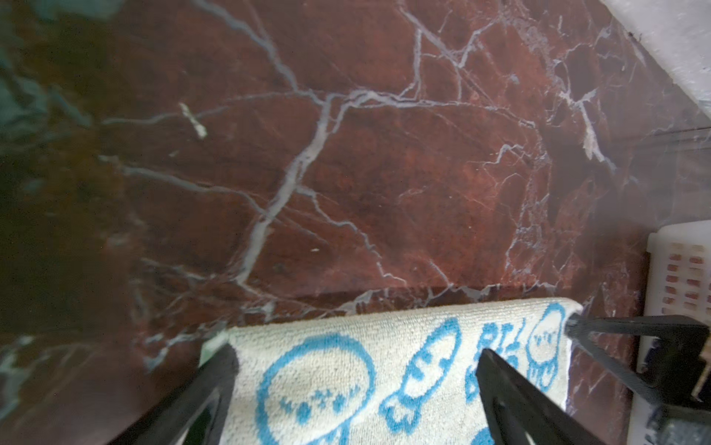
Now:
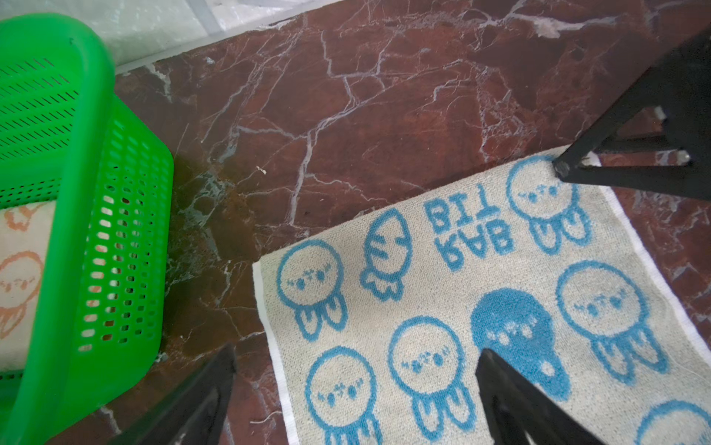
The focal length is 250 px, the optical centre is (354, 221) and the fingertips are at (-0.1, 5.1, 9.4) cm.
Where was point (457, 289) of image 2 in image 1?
[463, 425]
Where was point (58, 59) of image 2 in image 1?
out of view
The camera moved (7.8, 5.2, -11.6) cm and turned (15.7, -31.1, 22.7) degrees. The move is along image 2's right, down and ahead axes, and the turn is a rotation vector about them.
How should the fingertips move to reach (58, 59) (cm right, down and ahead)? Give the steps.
Match in image 1: out of view, so can't triangulate
Estimated depth ~ 17.1 cm
Right of the camera ~ -20.3 cm
Down from the camera ~ -10.4 cm
Offset = (right, down, depth) - fingertips = (-20.3, -10.4, 17.1) - (-0.1, 5.1, 9.4) = (-20.2, -15.5, 7.7) cm
Is that point where the fingertips would close? no
